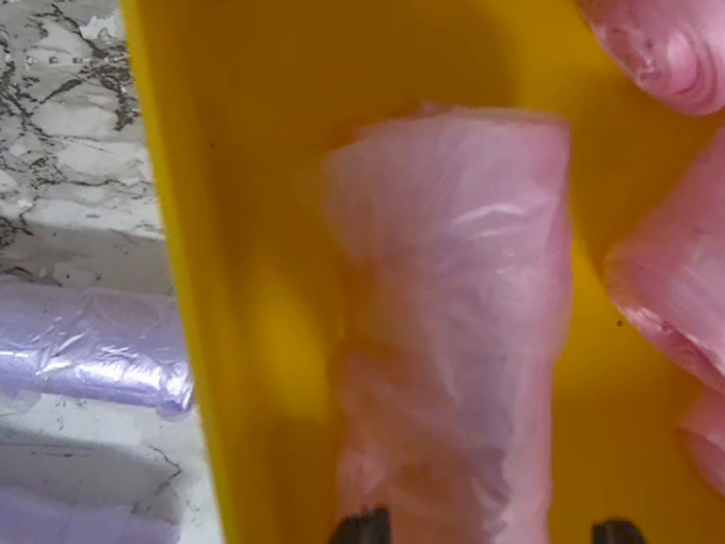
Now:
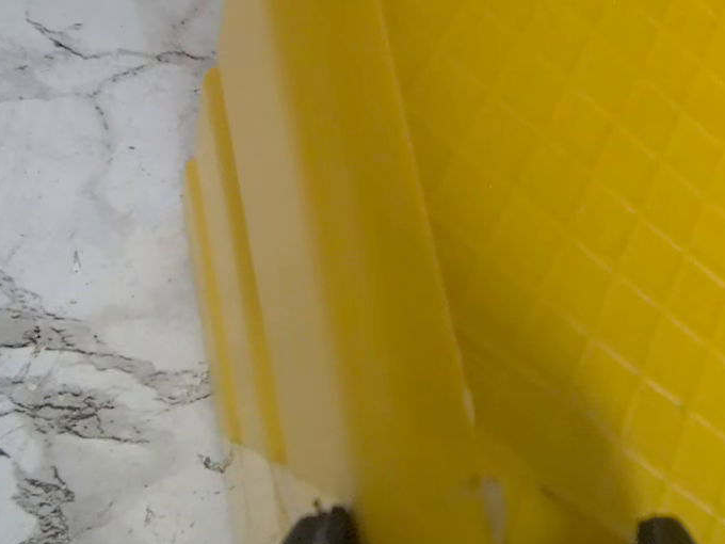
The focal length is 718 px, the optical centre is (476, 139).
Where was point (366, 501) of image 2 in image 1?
moved
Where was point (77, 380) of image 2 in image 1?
out of view
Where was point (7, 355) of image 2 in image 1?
out of view
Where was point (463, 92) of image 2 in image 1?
out of view
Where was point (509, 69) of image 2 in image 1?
out of view
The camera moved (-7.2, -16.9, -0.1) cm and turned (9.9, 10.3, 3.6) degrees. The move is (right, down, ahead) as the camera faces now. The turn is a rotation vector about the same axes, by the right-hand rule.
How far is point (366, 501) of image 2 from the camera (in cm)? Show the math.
In image 1: it moved, so can't triangulate
Depth ≈ 8.1 cm
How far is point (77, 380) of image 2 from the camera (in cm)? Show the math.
In image 1: out of view, so can't triangulate
Depth ≈ 26.0 cm
